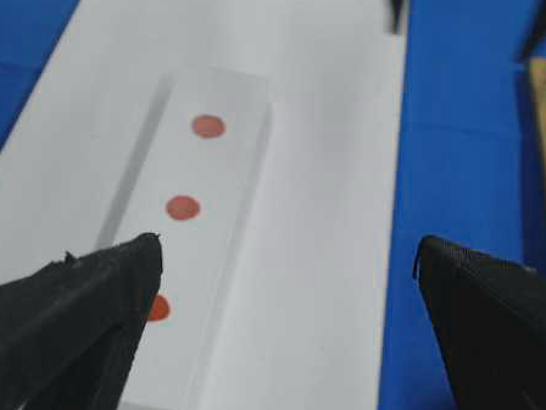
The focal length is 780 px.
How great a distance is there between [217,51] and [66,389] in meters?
0.407

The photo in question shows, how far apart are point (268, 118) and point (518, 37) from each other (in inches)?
8.09

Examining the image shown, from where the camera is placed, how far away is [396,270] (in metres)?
0.421

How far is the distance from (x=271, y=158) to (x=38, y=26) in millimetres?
191

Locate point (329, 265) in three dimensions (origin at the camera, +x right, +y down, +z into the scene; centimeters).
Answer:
(3.1, 3.3, 41.8)

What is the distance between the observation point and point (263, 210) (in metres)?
0.438

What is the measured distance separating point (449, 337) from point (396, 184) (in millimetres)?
322

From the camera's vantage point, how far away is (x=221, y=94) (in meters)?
0.468

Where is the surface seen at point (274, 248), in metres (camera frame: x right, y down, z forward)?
(0.001, 0.024, 0.422)

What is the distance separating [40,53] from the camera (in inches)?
20.03

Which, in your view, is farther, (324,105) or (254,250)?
(324,105)

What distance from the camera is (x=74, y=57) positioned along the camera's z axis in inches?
19.89

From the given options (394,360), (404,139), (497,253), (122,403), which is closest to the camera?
(122,403)

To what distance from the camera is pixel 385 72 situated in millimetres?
521

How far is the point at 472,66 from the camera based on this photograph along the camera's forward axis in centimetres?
53.3

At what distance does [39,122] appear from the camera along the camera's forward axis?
1.533 ft

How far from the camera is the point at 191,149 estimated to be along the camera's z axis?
0.438 metres

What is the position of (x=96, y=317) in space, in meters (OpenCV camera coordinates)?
(-0.029, 0.019, 0.129)

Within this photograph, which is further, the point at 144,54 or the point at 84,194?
the point at 144,54

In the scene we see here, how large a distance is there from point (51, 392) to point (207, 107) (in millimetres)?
337

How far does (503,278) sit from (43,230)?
13.09 inches

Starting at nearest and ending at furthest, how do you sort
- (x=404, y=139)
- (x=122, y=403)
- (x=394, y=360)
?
1. (x=122, y=403)
2. (x=394, y=360)
3. (x=404, y=139)

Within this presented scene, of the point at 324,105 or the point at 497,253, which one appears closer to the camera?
the point at 497,253
